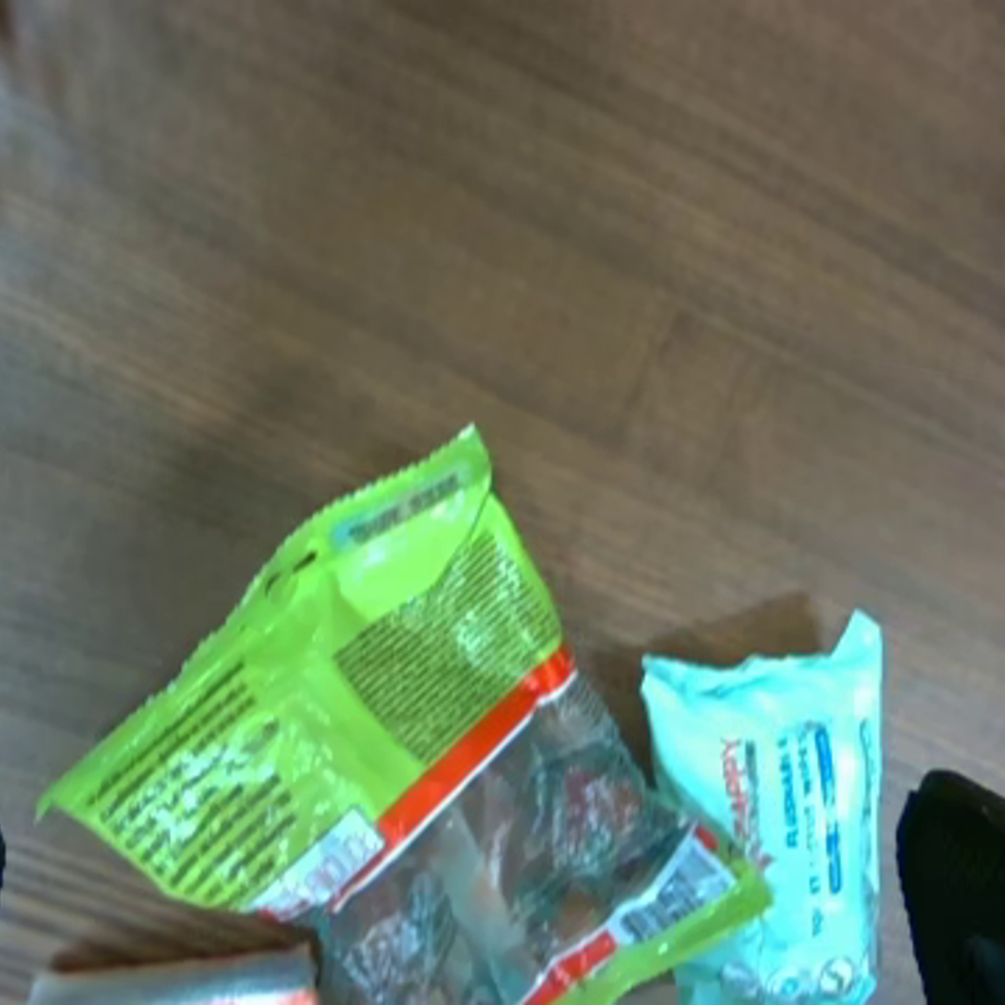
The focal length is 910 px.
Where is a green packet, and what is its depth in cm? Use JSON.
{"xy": [375, 785], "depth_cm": 22.7}
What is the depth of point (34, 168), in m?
0.245
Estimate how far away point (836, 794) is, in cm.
26.5
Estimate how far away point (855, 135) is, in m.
0.300
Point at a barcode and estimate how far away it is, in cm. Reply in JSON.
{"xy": [696, 880], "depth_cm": 25.7}
